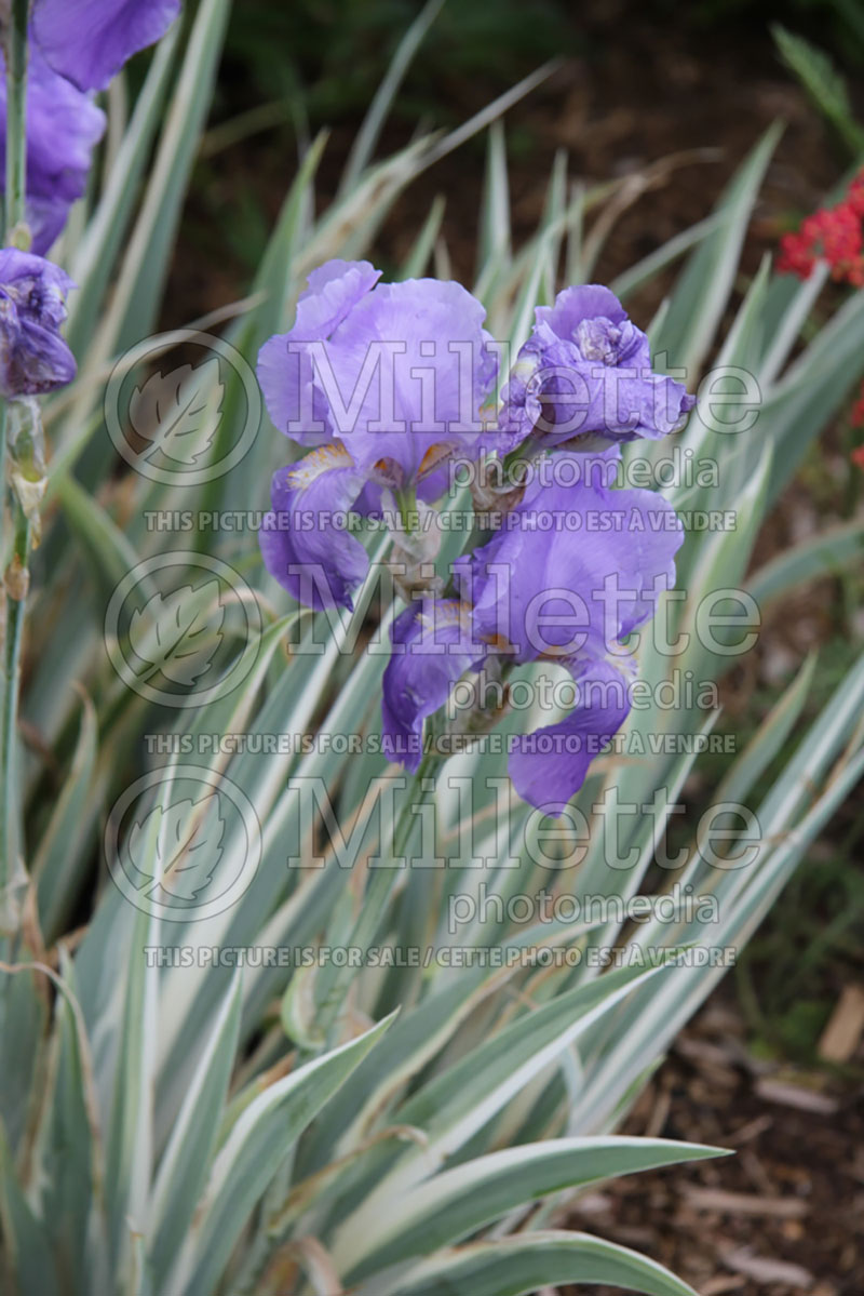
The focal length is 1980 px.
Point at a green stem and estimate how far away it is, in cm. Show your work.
Pixel: (372, 904)
Edges: (325, 1046), (429, 753)
Apparent size = sqrt((429 - 325)**2 + (1046 - 753)**2) = 311 px
Physical size ~ 11.9 cm
Distance = focal length * physical size / apparent size = 1980 * 11.9 / 311 = 75.8 cm
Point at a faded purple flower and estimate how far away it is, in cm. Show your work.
Pixel: (589, 377)
Edges: (513, 366), (694, 401)
Apparent size = sqrt((694 - 513)**2 + (401 - 366)**2) = 184 px
Physical size ~ 6.1 cm
Distance = focal length * physical size / apparent size = 1980 * 6.1 / 184 = 65.6 cm
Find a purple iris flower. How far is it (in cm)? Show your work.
Pixel: (550, 618)
Edges: (413, 766), (635, 492)
Apparent size = sqrt((635 - 413)**2 + (766 - 492)**2) = 353 px
Physical size ~ 11.9 cm
Distance = focal length * physical size / apparent size = 1980 * 11.9 / 353 = 66.7 cm
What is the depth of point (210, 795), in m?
0.878
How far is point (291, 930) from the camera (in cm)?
95.5
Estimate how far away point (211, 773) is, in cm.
87.8
